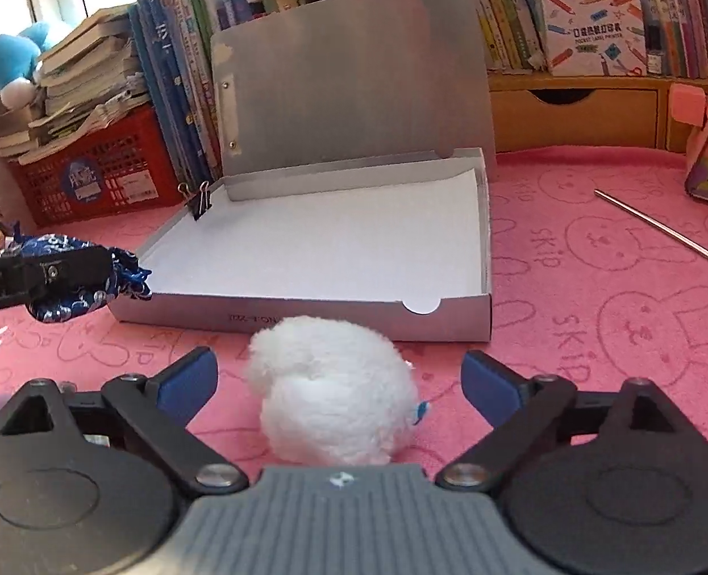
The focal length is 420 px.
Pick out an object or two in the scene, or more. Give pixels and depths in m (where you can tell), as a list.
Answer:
- open grey box (325,253): 0.344 m
- white plush (337,390)

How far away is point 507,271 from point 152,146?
464 mm

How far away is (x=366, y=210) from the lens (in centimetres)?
39.1

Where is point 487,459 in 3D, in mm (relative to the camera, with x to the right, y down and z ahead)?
(22, 29, 64)

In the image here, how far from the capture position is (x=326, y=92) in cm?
42.4

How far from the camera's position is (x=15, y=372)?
288 mm

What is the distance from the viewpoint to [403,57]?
15.13 inches

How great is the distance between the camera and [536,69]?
1.354 ft

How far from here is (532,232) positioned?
0.313 meters

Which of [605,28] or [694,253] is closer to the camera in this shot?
[694,253]

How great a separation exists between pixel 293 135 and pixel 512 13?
29.8 centimetres

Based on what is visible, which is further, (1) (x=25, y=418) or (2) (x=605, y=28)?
(2) (x=605, y=28)

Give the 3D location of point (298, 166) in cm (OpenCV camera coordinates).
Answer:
(-6.0, -12.9, 43.8)

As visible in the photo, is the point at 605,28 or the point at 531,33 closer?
the point at 605,28

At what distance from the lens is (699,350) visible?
0.599ft

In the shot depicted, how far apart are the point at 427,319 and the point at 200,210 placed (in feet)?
0.995

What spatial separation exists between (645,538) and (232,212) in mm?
464

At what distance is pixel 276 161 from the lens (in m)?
0.465
